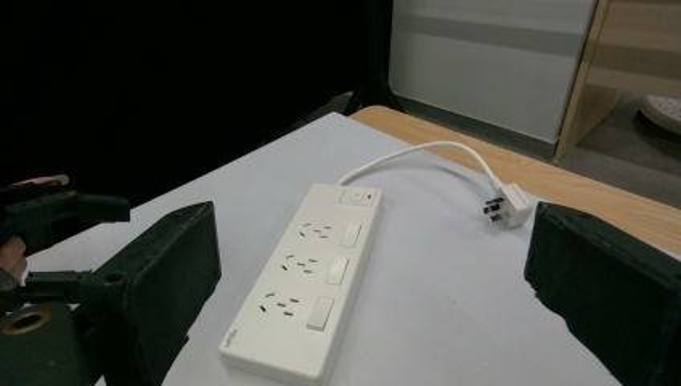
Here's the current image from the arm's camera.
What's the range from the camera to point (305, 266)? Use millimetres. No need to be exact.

about 319 mm

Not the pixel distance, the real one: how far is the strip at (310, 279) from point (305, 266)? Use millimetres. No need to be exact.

about 16 mm

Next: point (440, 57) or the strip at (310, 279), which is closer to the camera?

the strip at (310, 279)

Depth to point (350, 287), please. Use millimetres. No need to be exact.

about 299 mm

